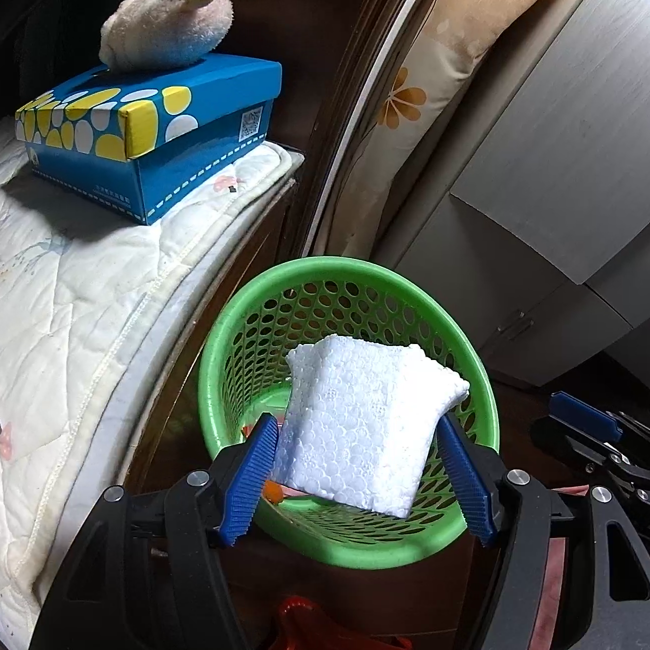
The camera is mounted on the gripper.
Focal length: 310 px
the blue tissue box z-depth: 4.0 inches.
the white styrofoam block width, estimated: 2.2 inches.
further back: the green basket or the white styrofoam block: The green basket.
